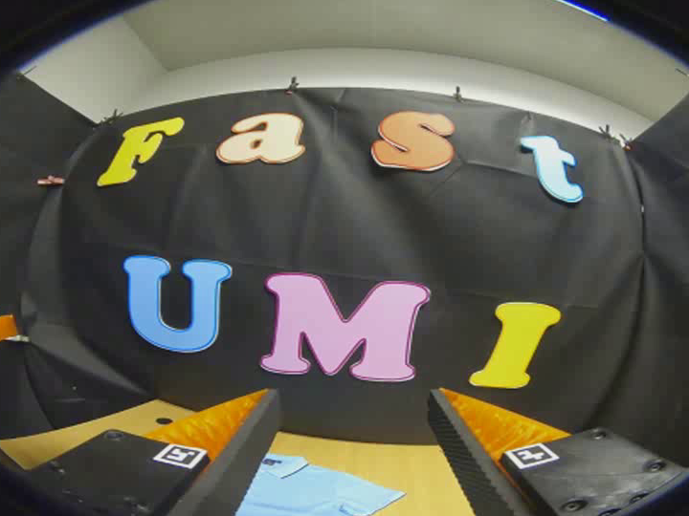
How far does the table near x=411, y=485 lie from the point of view of this shot? Answer: 486 mm
Is it more than 800 mm from the camera to the point at x=381, y=289? Answer: No
distance camera the point at x=208, y=357 Answer: 635 mm
What's the camera depth reading for the point at x=558, y=286? Answer: 552 mm
Determine the distance from the point at x=225, y=236 to the table near x=411, y=485. Answer: 853 mm
